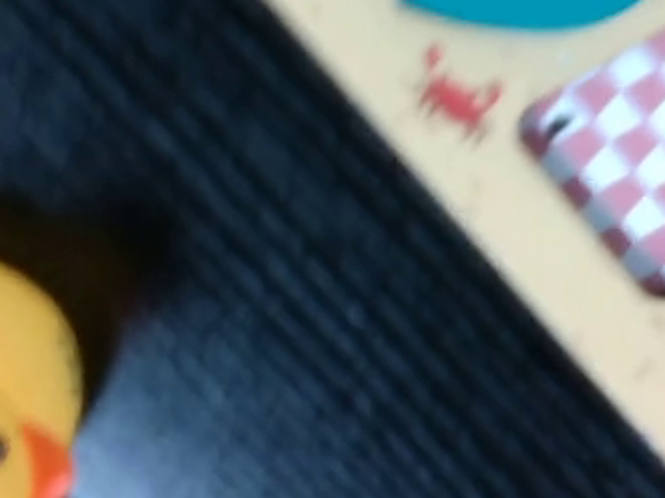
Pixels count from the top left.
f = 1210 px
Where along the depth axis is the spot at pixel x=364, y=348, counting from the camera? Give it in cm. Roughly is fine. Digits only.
16

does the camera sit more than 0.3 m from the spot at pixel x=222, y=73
No

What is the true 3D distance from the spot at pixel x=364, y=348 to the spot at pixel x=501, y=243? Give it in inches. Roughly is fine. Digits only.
1

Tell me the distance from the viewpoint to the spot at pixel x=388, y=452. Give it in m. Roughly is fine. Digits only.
0.17

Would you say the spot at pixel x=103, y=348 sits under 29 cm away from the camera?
Yes

